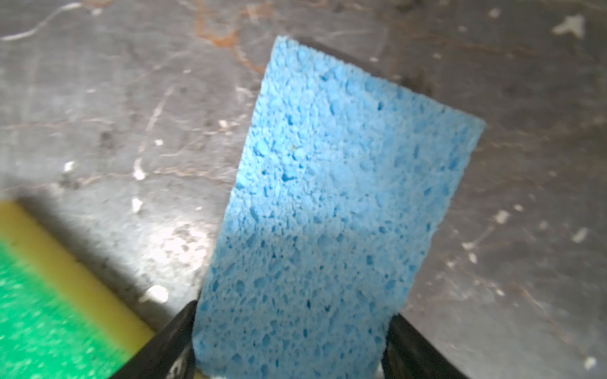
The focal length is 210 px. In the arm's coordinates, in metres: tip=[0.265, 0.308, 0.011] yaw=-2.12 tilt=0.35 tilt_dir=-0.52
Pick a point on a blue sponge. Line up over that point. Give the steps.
Blue sponge: pixel (357, 152)
Going straight down, the gripper lands at: (287, 310)
Error right in the picture ≈ 0.024 m
Error up in the picture ≈ 0.064 m
Picture right, in the arm's axes = (cos(yaw), sin(yaw)) = (cos(-2.12), sin(-2.12)) = (-0.522, -0.853)
Picture up, in the arm's axes = (-sin(yaw), cos(yaw)) = (0.853, -0.522)
Move = error right × picture right + error up × picture up = 0.024 × (-0.522, -0.853) + 0.064 × (0.853, -0.522) = (0.042, -0.054) m
New position = tip + move = (0.265, 0.308) + (0.042, -0.054) = (0.307, 0.254) m
Length of the move = √(0.042² + (-0.054)²) = 0.068 m
Lined up before the move (within 0.02 m)? 0.068 ≥ 0.02, so no
